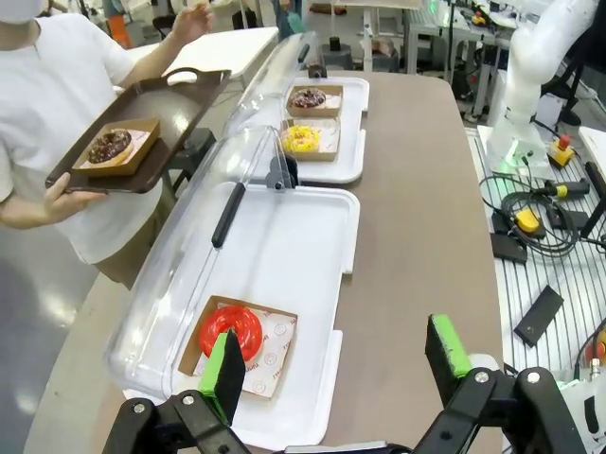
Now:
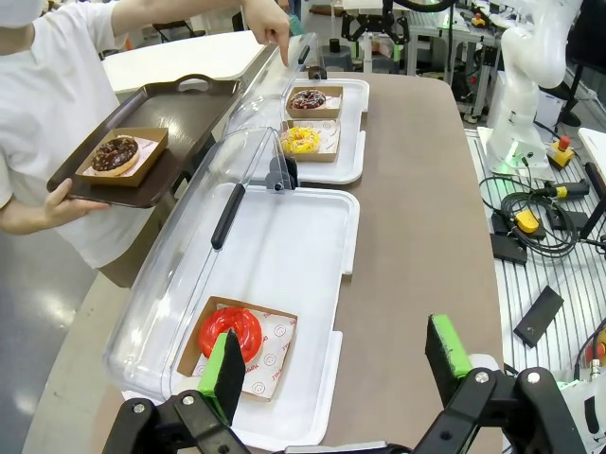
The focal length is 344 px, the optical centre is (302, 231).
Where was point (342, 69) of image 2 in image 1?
[342, 68]
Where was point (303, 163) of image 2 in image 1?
[303, 162]
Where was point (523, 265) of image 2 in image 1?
[523, 264]
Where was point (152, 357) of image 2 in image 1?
[153, 356]
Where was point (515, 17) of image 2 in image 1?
[515, 15]
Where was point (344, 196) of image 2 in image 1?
[344, 195]
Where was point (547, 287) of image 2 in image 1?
[547, 286]
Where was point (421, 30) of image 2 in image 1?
[422, 29]
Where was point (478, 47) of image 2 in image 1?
[479, 46]
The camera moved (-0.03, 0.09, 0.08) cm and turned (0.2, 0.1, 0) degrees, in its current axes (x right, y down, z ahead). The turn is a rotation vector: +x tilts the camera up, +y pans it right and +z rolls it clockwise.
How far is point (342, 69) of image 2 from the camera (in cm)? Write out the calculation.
Same point in image 1: (342, 68)
Lens distortion: too large to triangulate
Depth by eye ≈ 249.0 cm
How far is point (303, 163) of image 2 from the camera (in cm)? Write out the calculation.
Same point in image 1: (303, 162)
Lens distortion: small
Without the rotation = (303, 162) rotated by (-0.2, -0.1, 0) degrees = (302, 163)
Shift in x = 302 - 303 = -1 px, too small to triangulate
Depth by eye ≈ 72.2 cm
